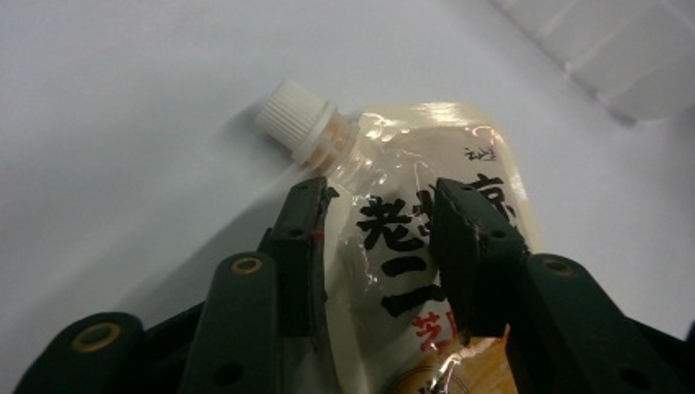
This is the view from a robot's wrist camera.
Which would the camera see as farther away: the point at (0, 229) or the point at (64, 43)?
Probably the point at (64, 43).

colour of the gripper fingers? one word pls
Black

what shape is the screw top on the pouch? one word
Cylindrical

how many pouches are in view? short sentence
There is one pouch in view.

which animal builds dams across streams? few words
The beaver

